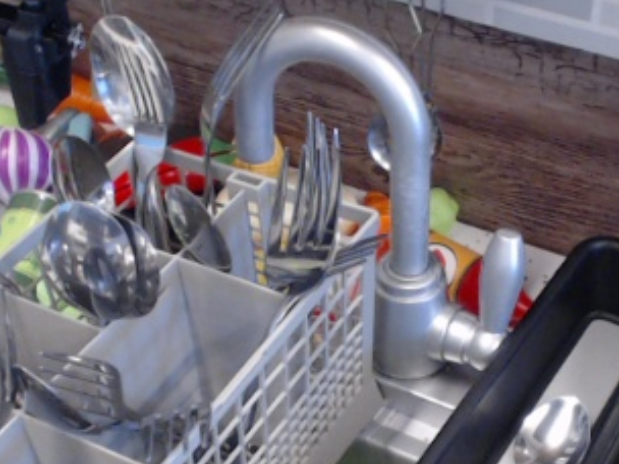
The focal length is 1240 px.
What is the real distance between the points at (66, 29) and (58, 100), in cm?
4.9
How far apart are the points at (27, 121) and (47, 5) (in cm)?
5.3
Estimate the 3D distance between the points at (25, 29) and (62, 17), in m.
0.015
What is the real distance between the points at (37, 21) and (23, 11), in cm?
0.7
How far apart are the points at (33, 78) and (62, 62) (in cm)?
2.5
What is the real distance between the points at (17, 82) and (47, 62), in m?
0.015
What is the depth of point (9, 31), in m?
0.482
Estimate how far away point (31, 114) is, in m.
0.514
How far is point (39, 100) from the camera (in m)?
0.507
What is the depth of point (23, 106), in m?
0.512
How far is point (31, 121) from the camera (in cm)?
51.8
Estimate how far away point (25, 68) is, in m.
0.492
